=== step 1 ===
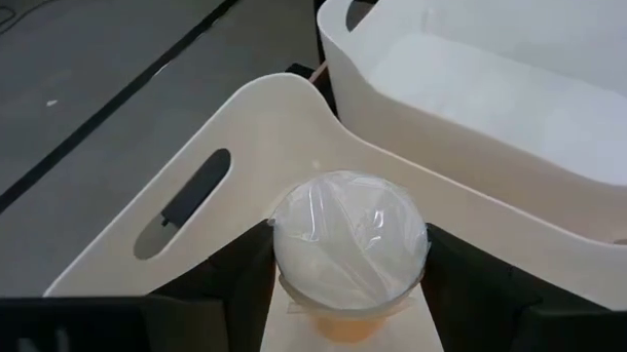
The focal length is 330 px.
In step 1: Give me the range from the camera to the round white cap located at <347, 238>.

Roughly 0.09 m from the viewpoint.

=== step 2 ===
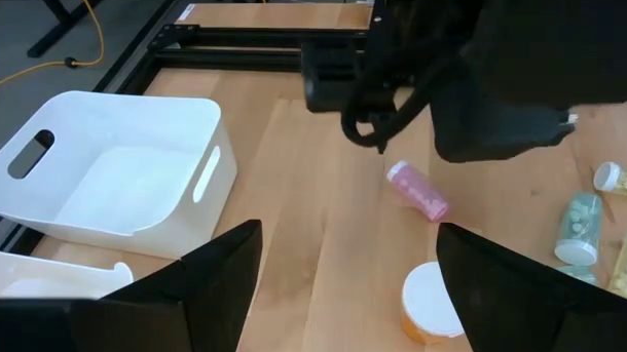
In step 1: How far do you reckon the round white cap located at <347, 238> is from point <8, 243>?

They're about 1.50 m apart.

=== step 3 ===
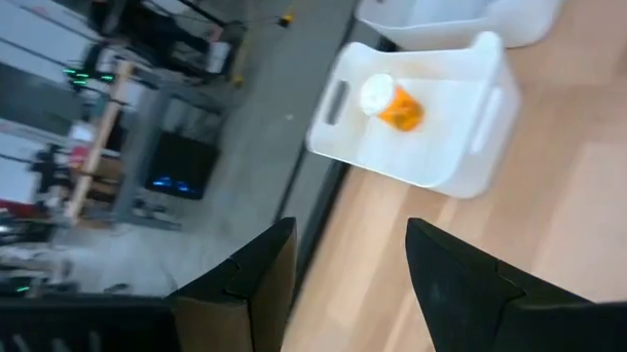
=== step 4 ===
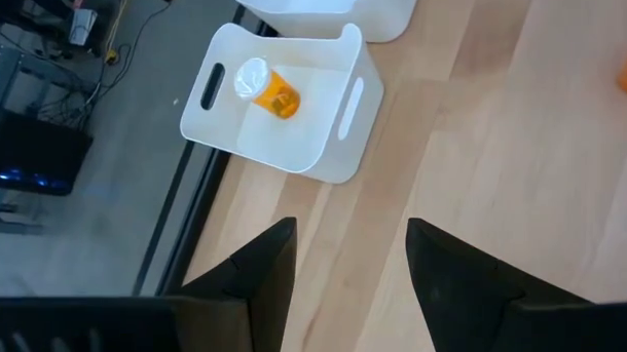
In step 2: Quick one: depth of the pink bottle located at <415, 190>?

The pink bottle located at <415, 190> sits about 0.32 m away.

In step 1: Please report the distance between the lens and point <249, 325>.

Its depth is about 0.07 m.

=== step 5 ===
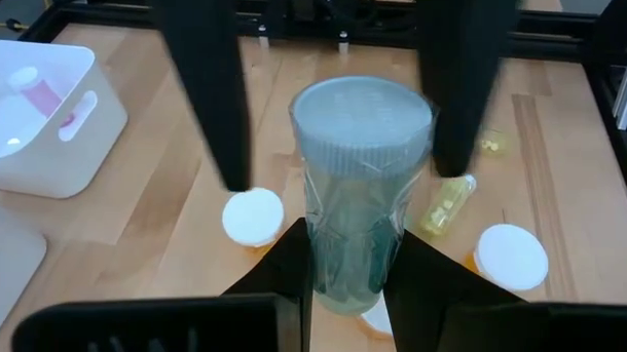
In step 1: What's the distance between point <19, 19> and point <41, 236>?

About 1.47 m.

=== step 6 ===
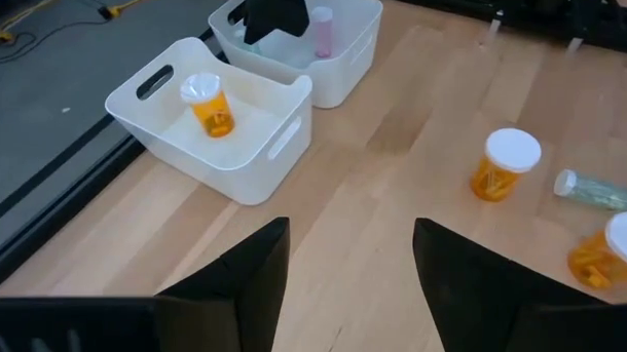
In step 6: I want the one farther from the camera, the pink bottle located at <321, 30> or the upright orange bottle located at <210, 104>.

I think the pink bottle.

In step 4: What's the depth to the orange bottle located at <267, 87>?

About 0.34 m.

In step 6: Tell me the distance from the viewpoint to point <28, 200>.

I'd say 1.55 m.

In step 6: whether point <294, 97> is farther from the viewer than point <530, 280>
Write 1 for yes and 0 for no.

1

